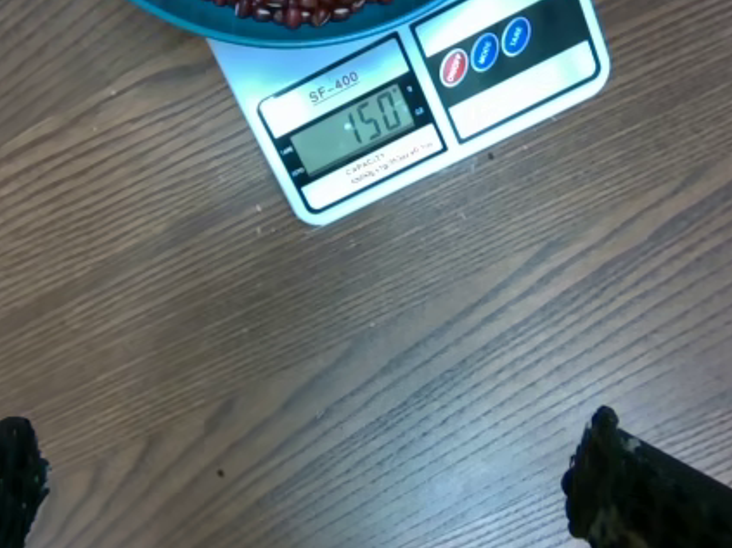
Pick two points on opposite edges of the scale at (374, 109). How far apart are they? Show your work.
Physical span ≈ 15.4 cm
Opposite edges: (257, 136), (597, 24)
Span in the image = √((597 − 257)² + (136 − 24)²) = 358 px
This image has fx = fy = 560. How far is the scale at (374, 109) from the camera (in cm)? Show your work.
Distance from the camera = focal length × physical span ÷ span in the image = 560 × 15.4 ÷ 358 = 24.1 cm
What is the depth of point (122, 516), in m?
0.308
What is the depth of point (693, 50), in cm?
25.5
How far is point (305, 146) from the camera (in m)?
0.251
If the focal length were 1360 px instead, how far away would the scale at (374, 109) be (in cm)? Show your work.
Distance from the camera = focal length × physical span ÷ span in the image = 1360 × 15.4 ÷ 358 = 58.5 cm
